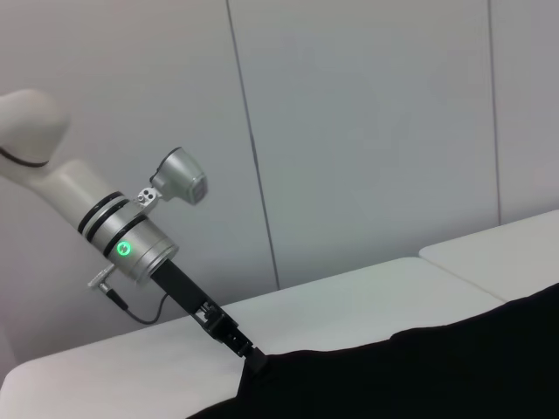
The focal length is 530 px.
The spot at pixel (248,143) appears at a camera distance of 0.804 meters.
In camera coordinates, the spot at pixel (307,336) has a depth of 0.647 meters.
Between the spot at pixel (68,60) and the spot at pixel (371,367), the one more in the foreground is the spot at pixel (371,367).
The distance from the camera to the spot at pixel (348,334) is 0.634 meters.
